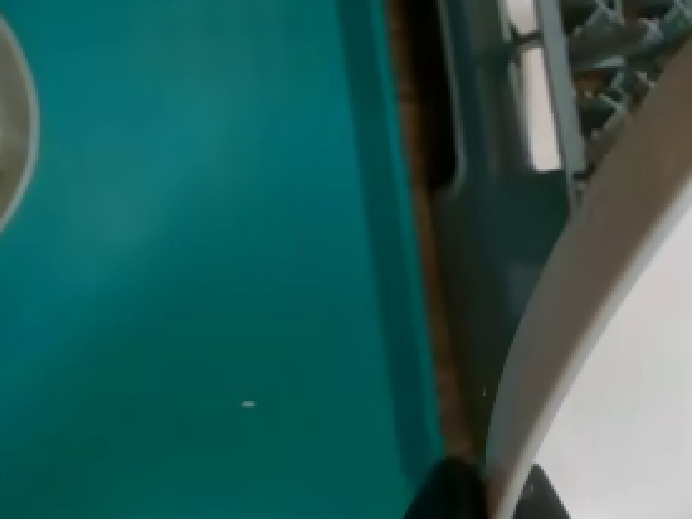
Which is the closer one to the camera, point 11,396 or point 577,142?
point 577,142

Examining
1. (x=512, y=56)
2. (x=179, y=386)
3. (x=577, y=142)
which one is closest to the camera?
(x=577, y=142)

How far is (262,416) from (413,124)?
14.4 centimetres

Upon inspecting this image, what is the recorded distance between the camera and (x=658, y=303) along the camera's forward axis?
0.300 feet

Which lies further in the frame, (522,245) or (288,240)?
(288,240)

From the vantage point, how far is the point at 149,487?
1.115 ft

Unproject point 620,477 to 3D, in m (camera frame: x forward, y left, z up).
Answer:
(0.108, -0.037, -0.030)

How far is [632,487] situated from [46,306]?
0.867 ft

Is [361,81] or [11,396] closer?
[11,396]

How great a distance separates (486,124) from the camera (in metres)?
0.338

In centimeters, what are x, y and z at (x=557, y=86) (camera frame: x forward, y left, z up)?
(29.5, -7.9, 6.4)

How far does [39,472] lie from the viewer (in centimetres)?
32.8

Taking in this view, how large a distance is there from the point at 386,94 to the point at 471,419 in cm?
15.5

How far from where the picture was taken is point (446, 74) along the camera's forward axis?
0.365 meters

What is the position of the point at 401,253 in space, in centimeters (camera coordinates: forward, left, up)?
(36.8, -2.6, 0.3)

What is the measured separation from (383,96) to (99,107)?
11.6cm

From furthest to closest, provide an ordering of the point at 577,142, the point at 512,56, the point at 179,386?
the point at 179,386 → the point at 512,56 → the point at 577,142

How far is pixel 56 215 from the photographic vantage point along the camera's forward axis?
33.0 cm

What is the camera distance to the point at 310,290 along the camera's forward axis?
0.363m

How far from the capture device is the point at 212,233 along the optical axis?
0.350 metres

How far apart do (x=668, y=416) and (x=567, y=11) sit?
33.3cm

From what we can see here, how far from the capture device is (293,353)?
0.360m

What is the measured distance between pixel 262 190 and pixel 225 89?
4.5cm
